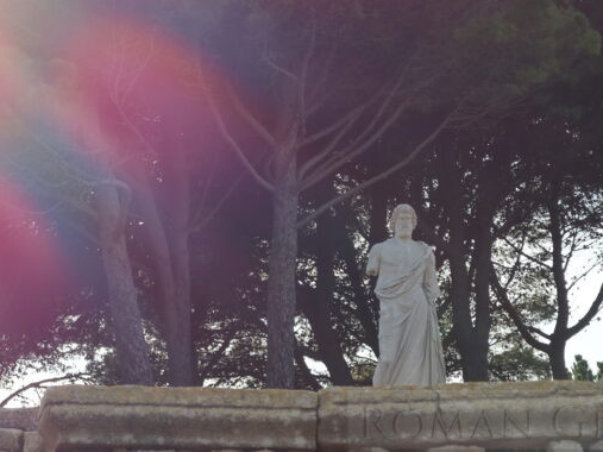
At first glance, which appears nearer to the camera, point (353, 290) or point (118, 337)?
point (118, 337)

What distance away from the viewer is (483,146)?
19.1m

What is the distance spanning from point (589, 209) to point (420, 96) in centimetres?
497

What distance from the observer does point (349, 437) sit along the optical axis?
13.6 feet

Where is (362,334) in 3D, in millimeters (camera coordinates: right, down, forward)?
(919, 1649, 20227)

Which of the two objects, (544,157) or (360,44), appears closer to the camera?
(360,44)

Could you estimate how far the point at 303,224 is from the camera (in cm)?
1673

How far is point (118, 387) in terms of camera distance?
423 cm

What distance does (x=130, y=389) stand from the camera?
4.10 m

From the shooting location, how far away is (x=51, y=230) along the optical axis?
58.5 feet

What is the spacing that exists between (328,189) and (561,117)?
3.45 m

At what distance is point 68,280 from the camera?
18.6 meters

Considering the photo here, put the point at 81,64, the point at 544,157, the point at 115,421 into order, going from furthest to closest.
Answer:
the point at 544,157
the point at 81,64
the point at 115,421

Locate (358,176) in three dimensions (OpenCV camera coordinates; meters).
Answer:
(0.83, -0.72, 19.33)

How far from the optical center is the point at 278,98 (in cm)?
1670

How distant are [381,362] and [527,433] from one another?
4875mm

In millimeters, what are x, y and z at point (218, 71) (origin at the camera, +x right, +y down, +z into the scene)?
(-1010, -1868, 16132)

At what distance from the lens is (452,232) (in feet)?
63.2

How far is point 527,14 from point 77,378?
8698 mm

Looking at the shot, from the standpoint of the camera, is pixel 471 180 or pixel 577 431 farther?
pixel 471 180

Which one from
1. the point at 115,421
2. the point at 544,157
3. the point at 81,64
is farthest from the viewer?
the point at 544,157

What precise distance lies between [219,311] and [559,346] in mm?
5088

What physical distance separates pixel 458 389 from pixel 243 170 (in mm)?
14106
